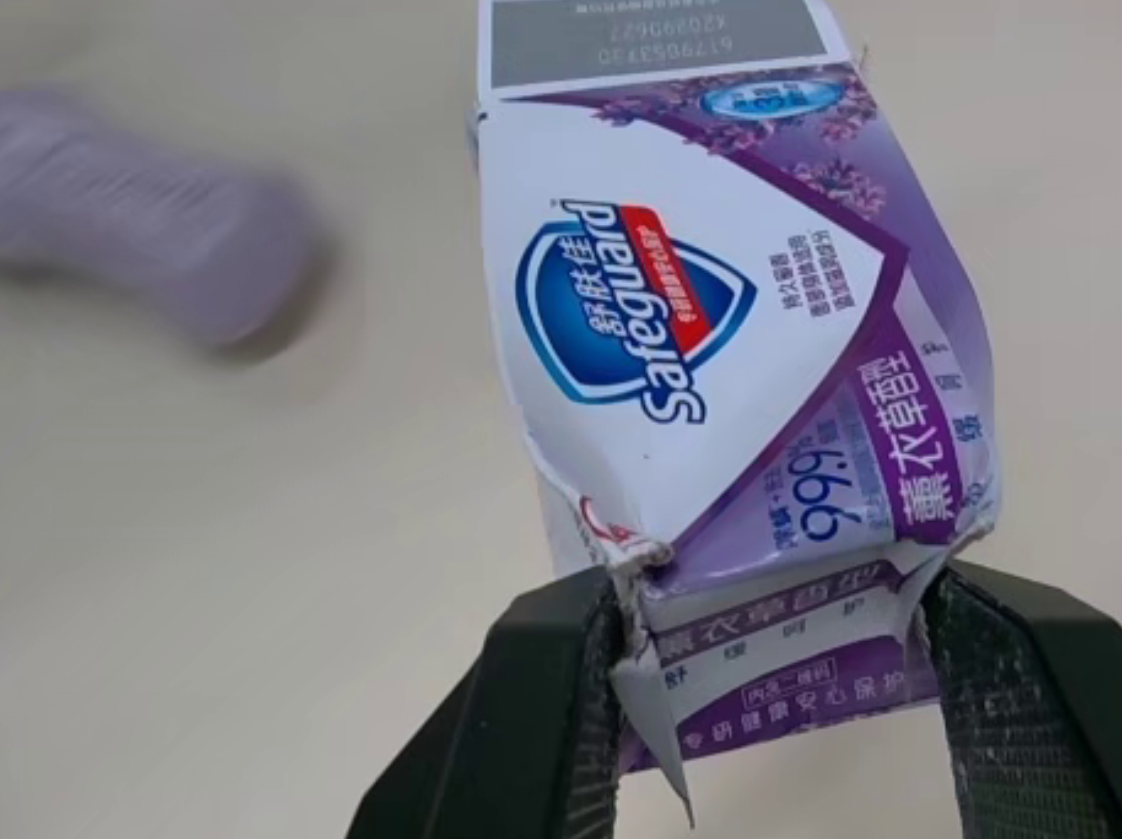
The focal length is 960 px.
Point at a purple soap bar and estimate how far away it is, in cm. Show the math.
Pixel: (33, 180)
Edge pixels: (93, 278), (146, 140)
Apparent size = √((146 - 93)² + (278 - 140)²) = 148 px
Actual size ≈ 3.3 cm
Depth = focal length × actual size / apparent size = 960 × 3.3 / 148 = 21.4 cm
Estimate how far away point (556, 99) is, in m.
0.132
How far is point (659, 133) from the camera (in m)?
0.126
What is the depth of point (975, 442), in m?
0.096
